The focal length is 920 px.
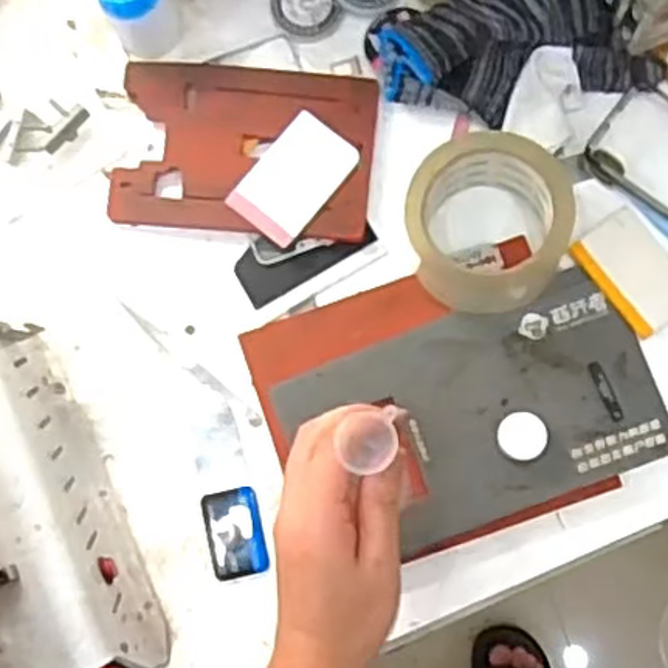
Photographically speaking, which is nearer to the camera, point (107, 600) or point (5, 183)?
point (107, 600)

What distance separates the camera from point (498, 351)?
1.858 ft

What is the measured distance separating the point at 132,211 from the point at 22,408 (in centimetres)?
15.2

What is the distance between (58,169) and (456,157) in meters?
0.258

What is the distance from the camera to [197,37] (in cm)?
62.6

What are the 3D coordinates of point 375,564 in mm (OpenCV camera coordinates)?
(20, 112, 443)

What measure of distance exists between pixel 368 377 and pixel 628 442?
0.165 m

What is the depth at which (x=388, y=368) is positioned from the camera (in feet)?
1.869

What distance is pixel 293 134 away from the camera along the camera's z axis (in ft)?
1.964

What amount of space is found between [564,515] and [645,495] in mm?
51

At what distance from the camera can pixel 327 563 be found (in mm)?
435

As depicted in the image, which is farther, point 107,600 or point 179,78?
point 179,78

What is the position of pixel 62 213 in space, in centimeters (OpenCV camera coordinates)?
(-17.5, -7.7, 60.9)

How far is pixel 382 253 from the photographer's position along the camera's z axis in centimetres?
59.5

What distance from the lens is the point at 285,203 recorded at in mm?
593

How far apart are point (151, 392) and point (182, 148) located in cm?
16.0

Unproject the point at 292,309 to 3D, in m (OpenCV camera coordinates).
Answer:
(-0.026, -0.015, 0.593)

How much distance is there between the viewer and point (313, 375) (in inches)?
22.51

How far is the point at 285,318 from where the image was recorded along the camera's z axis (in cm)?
58.9

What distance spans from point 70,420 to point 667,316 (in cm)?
38.1
